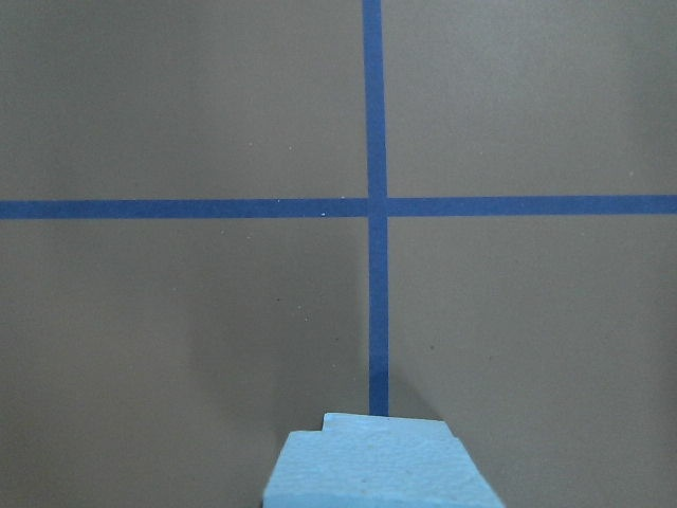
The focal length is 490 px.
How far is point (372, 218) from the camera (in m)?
0.25
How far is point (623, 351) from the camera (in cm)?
24.5
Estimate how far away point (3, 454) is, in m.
0.24
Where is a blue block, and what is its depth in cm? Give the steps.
Location: (365, 460)
Edges: (278, 460), (471, 460)
Size in pixels = 471 - 278 = 193 px
Actual size: about 6.6 cm
Distance from the camera = focal length * actual size / size in pixels = 490 * 6.6 / 193 = 16.8 cm
